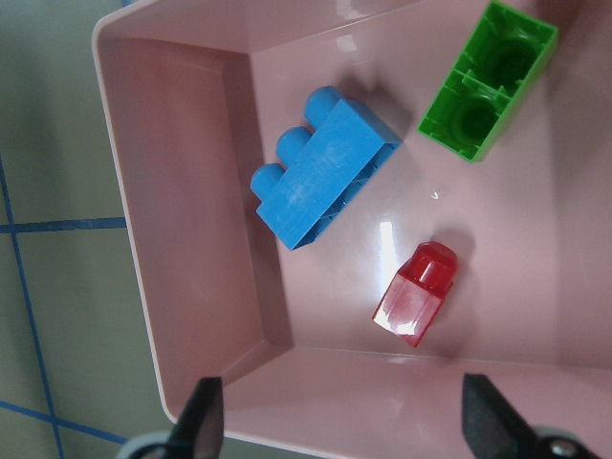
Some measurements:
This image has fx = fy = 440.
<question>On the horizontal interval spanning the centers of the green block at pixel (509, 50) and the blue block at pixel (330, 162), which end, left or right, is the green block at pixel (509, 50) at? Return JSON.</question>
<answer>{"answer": "right"}</answer>
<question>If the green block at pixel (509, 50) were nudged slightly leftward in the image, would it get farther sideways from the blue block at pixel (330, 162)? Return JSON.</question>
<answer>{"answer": "no"}</answer>
